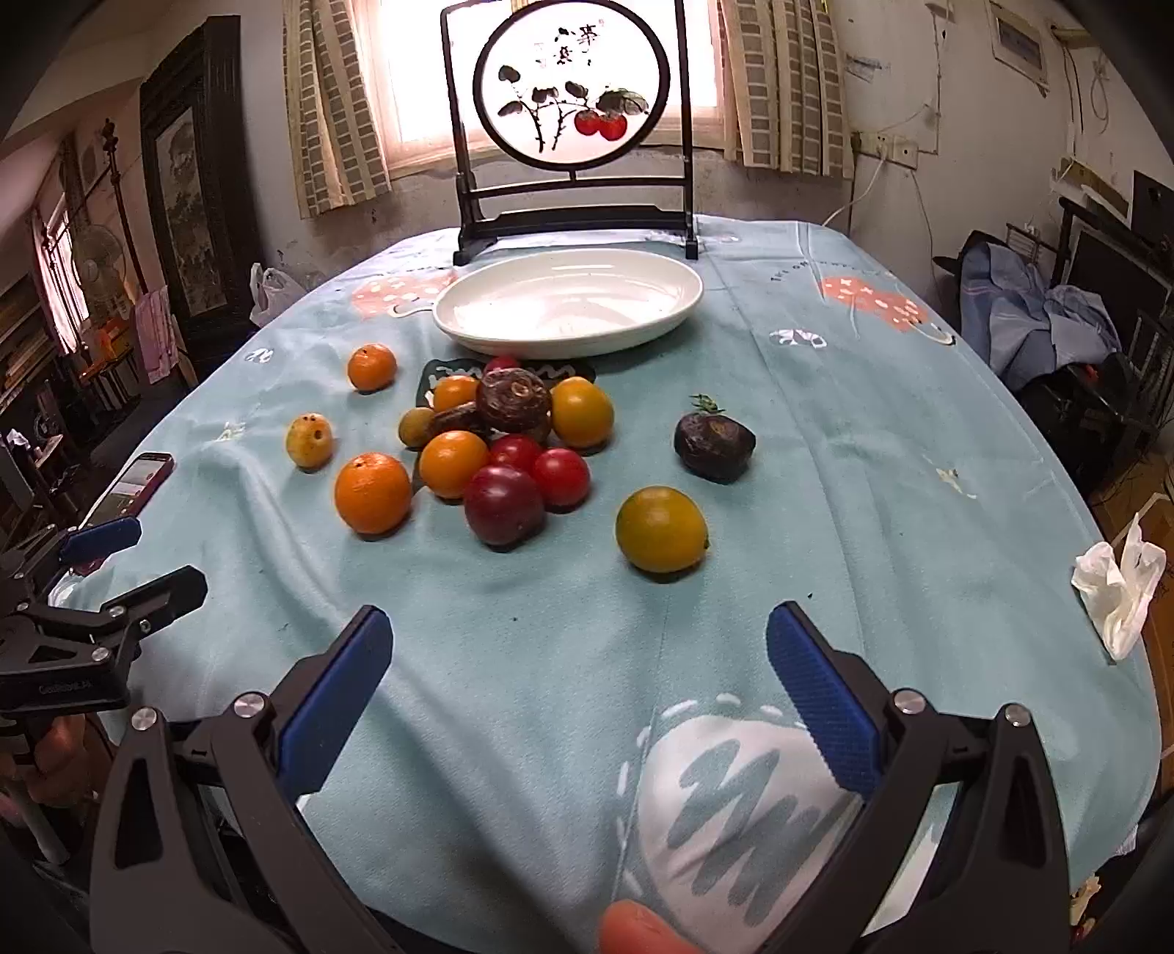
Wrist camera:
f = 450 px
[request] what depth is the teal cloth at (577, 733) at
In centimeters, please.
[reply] Around 14.4 centimeters.
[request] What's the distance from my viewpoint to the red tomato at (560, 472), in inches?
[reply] Around 9.0 inches.
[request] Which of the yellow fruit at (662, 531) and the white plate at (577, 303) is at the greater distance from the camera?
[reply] The white plate.
